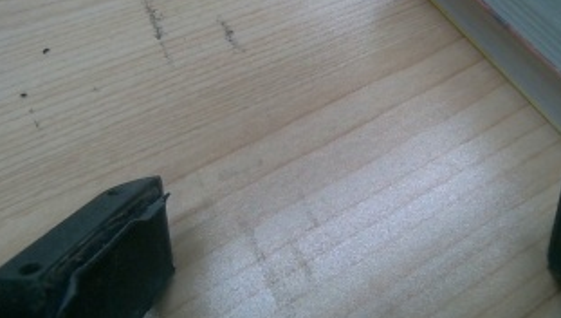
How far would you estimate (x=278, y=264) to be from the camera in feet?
0.319

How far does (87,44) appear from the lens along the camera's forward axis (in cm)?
13.8

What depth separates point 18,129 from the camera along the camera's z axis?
0.406 ft

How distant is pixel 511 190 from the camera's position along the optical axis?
0.100m

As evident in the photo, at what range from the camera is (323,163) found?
0.109 metres

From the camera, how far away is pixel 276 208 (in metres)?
0.104

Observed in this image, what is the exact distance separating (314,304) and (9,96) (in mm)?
113

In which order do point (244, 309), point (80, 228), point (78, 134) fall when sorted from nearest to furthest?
1. point (80, 228)
2. point (244, 309)
3. point (78, 134)

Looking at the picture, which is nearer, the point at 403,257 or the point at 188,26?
the point at 403,257

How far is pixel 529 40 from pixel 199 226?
101 mm

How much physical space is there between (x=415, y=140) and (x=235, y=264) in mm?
60

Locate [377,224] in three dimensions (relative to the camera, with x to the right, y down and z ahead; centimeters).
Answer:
(2.5, 1.7, 9.9)

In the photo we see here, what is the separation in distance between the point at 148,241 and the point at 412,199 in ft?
0.213

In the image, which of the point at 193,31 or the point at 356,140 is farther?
the point at 193,31

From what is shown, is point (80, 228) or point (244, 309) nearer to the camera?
point (80, 228)

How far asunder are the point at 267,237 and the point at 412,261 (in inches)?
1.45

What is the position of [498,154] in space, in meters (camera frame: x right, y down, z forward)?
(0.062, -0.001, 0.105)

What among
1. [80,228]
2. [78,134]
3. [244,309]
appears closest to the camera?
[80,228]

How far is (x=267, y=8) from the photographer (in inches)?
5.45

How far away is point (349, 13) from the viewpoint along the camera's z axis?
13.4 cm

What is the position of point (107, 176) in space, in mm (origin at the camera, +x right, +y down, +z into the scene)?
(-48, 5, 114)

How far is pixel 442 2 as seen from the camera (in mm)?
127
